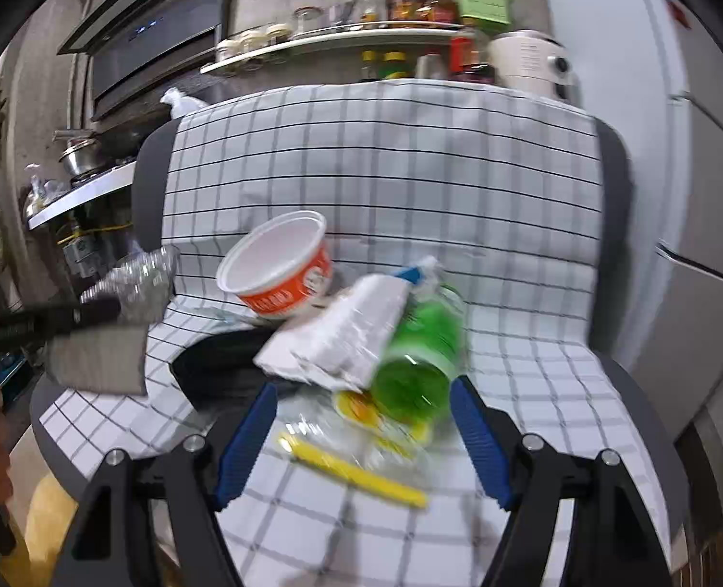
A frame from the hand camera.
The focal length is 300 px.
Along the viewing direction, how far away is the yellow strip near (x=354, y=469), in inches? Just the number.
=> 6.8
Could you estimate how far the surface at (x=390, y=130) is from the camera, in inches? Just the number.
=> 13.3
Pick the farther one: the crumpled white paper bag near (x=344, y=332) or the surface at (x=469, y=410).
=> crumpled white paper bag near (x=344, y=332)
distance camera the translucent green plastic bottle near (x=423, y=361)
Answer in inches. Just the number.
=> 8.0
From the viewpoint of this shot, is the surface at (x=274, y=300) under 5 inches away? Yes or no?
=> no
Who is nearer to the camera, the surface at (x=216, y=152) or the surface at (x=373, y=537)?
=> surface at (x=373, y=537)
